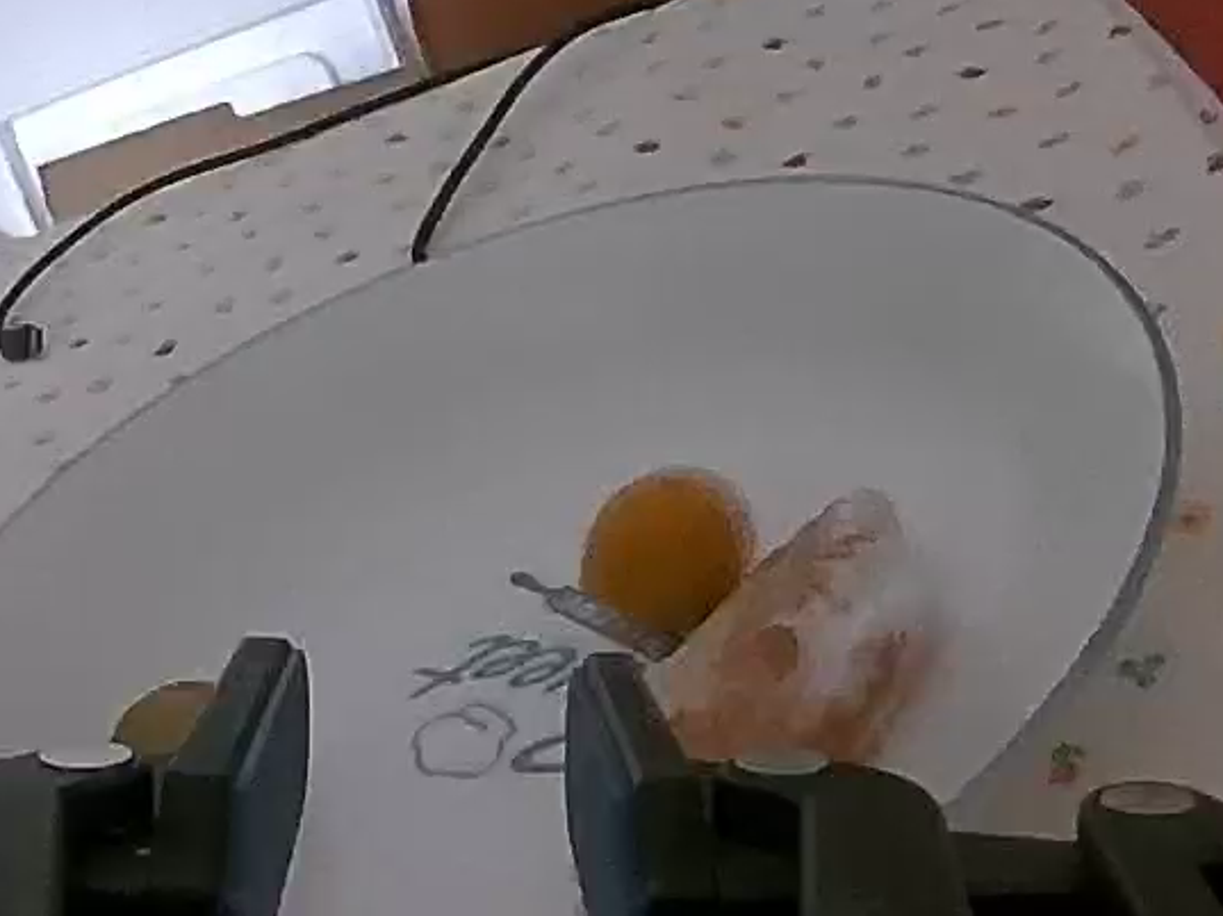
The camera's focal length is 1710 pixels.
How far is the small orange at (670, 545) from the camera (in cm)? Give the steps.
True size ≈ 2.5 cm
Opposite edges: (633, 620), (706, 475)
Size in pixels = sqrt((706 - 633)^2 + (620 - 475)^2) = 162 px
Depth = focal length * true size / size in pixels = 1710 * 2.5 / 162 = 26.4 cm
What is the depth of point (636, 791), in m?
0.104
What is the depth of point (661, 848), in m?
0.098
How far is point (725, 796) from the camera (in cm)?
10.1
